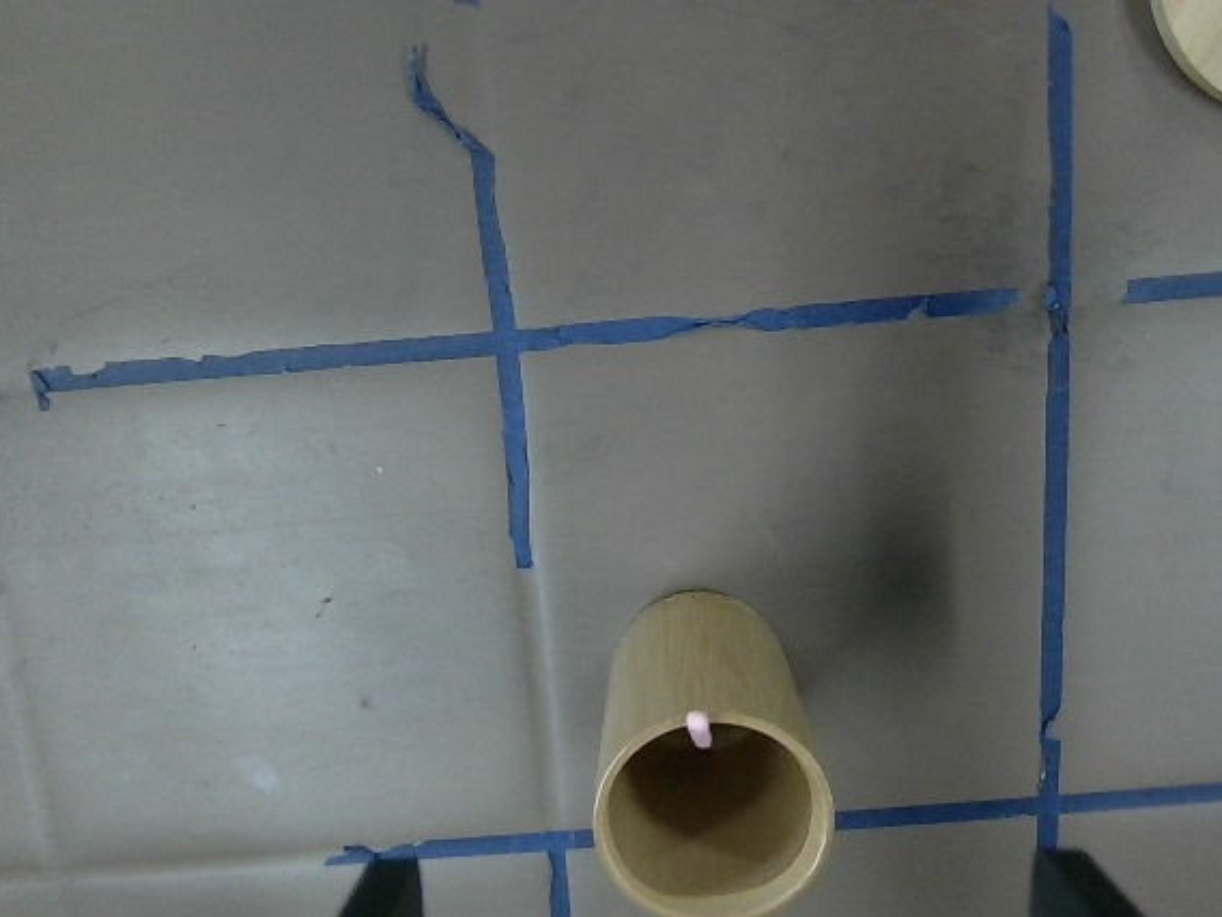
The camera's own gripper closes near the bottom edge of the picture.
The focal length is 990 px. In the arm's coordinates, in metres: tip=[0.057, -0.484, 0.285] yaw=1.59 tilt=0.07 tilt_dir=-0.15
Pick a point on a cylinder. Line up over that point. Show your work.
Cylinder: pixel (713, 834)
Going straight down, the gripper lands at: (684, 541)
Offset right in the picture ≈ 0.009 m
Offset up in the picture ≈ -0.105 m
Picture right, in the arm's axes = (cos(yaw), sin(yaw)) = (cos(1.59), sin(1.59)) = (-0.019, 1.000)
Picture up, in the arm's axes = (-sin(yaw), cos(yaw)) = (-1.000, -0.019)
Move = offset right × picture right + offset up × picture up = 0.009 × (-0.019, 1.000) + (-0.105) × (-1.000, -0.019) = (0.105, 0.011) m
Goal = tip + move = (0.057, -0.484) + (0.105, 0.011) = (0.162, -0.473) m
Length of the move = √(0.105² + 0.011²) = 0.106 m
Already lined up (within 0.02 m)? 0.106 ≥ 0.02, so no
